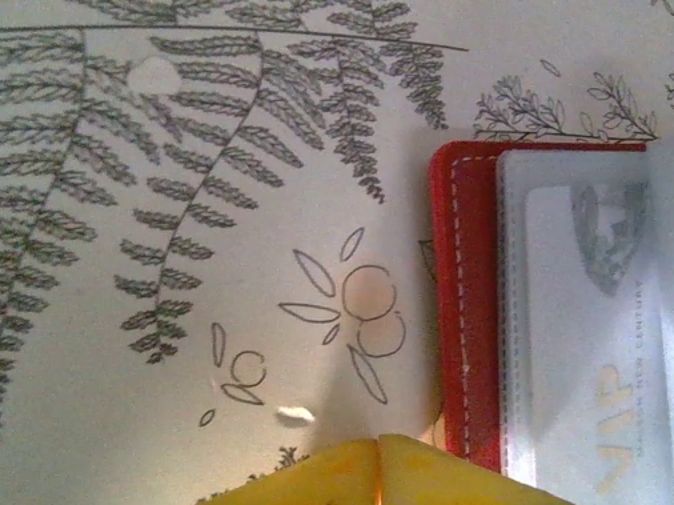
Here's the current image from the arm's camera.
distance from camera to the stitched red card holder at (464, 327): 9 centimeters
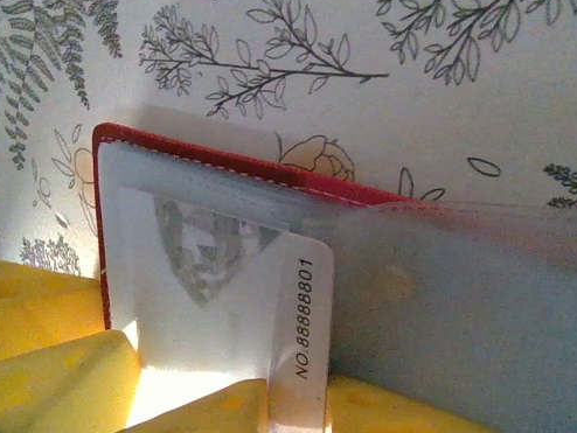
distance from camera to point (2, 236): 17 centimeters
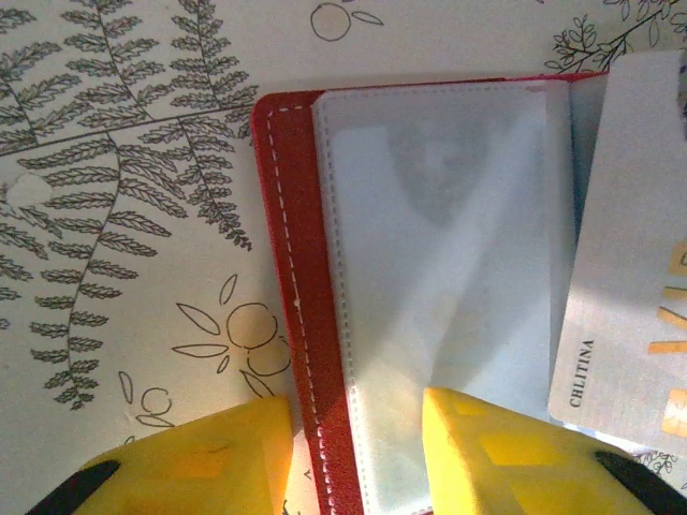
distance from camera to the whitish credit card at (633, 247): 10 centimeters
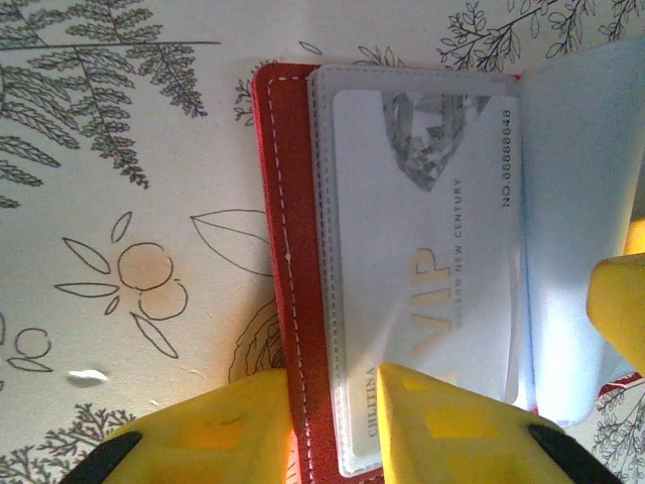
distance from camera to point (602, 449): 14 centimeters
